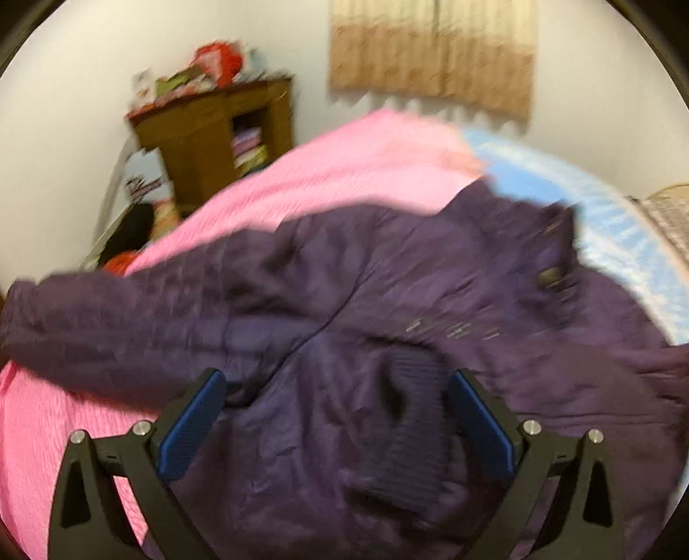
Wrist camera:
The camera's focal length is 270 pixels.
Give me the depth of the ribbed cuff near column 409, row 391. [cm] 14.1cm
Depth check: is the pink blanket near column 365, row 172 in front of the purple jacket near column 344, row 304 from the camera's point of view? no
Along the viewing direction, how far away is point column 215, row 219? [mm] 320mm
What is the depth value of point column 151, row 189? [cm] 124.5cm
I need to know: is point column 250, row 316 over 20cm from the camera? no
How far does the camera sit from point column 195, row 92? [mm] 954mm
